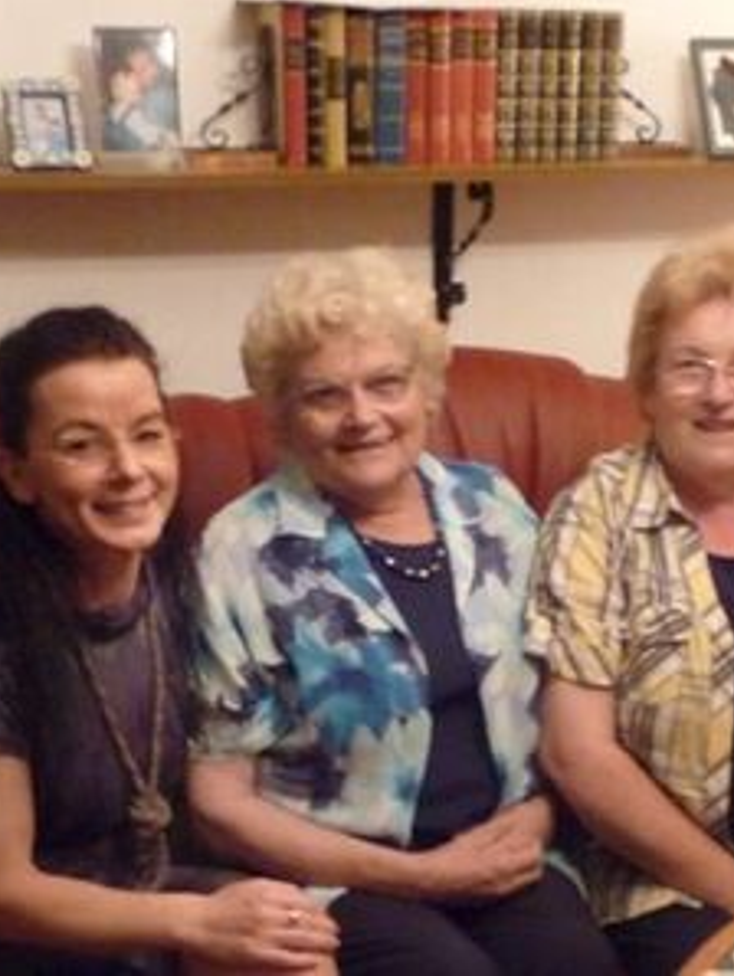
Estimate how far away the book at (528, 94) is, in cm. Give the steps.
Edges: (531, 10), (528, 161)
Actual size ≈ 22.1 cm
Apparent size = √((531 - 528)² + (161 - 10)²) = 151 px
Focal length ≈ 1060 px
Distance from the camera = focal length × actual size / apparent size = 1060 × 22.1 / 151 = 155.1 cm
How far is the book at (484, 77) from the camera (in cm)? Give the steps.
Edges: (485, 9), (484, 164)
Actual size ≈ 22.5 cm
Apparent size = √((485 - 484)² + (164 - 9)²) = 155 px
Distance from the camera = focal length × actual size / apparent size = 1060 × 22.5 / 155 = 153.9 cm
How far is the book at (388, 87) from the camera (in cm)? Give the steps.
Edges: (392, 11), (390, 163)
Actual size ≈ 21.7 cm
Apparent size = √((392 - 390)² + (163 - 11)²) = 152 px
Distance from the camera = focal length × actual size / apparent size = 1060 × 21.7 / 152 = 151.3 cm
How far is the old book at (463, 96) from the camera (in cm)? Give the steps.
Edges: (462, 11), (461, 164)
Actual size ≈ 22.1 cm
Apparent size = √((462 - 461)² + (164 - 11)²) = 153 px
Distance from the camera = focal length × actual size / apparent size = 1060 × 22.1 / 153 = 153.1 cm
